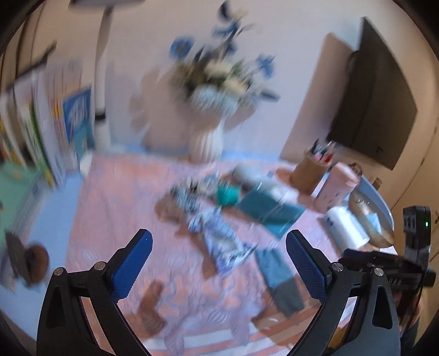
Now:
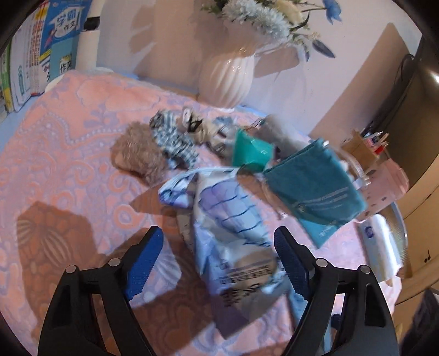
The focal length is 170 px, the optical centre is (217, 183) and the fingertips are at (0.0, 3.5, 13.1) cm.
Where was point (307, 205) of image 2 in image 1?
[266, 216]
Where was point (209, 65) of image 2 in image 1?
[193, 139]
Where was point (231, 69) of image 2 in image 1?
[208, 138]
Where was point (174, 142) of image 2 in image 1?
[187, 203]
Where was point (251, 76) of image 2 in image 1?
[221, 138]
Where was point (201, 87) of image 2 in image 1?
[191, 152]
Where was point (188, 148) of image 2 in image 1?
[194, 204]
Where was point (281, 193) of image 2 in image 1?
[249, 212]
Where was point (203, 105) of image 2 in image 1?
[196, 167]
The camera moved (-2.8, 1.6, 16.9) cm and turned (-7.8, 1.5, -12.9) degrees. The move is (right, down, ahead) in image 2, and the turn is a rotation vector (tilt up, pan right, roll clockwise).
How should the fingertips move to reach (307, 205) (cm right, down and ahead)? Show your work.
Match in image 1: (266, 216)
Lens distortion: too large to triangulate
Depth by eye ≈ 18.1 cm
Right of the camera ≈ 10.7 cm
Down from the camera ≈ 2.6 cm
Offset = (right, down, depth) - fingertips = (10.7, 2.6, 18.1) - (0.0, 3.5, 13.1) = (10.7, -0.9, 5.0) cm
Between the fingers? no
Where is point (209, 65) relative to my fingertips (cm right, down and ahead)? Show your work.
Match in image 1: (193, 139)
Lens distortion: too large to triangulate
Depth by eye ≈ 23.1 cm
Right of the camera ≈ -1.3 cm
Down from the camera ≈ -19.5 cm
Offset = (right, down, depth) - fingertips = (-1.3, -19.5, 23.1) - (0.0, 3.5, 13.1) = (-1.3, -23.0, 10.0) cm
Between the fingers? no
